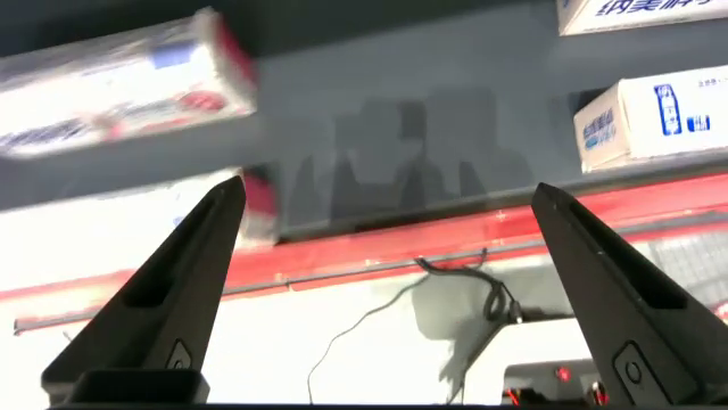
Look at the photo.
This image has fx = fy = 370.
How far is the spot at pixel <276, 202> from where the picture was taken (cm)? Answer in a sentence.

The distance between the lens and the spot at pixel <276, 202> is 26.9 cm.

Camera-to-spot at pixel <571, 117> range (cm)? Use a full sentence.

The distance between the camera and the spot at pixel <571, 117> comes out to 25.0 cm.

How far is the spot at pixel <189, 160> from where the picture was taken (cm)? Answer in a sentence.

Relative to the camera, the spot at pixel <189, 160> sits at a depth of 28.5 cm.

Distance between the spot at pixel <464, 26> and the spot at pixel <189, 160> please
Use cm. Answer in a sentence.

distance from the spot at pixel <464, 26> to the spot at pixel <189, 160> is roughly 22.7 cm

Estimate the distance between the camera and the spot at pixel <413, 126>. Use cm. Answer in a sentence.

Seen from the camera, the spot at pixel <413, 126> lies at a depth of 26.3 cm.

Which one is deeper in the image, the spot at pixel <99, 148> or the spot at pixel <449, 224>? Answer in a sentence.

Seen from the camera, of the spot at pixel <449, 224> and the spot at pixel <99, 148> the further one is the spot at pixel <99, 148>.

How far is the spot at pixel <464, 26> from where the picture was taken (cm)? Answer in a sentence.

From the lens, the spot at pixel <464, 26> is about 26.9 cm away.

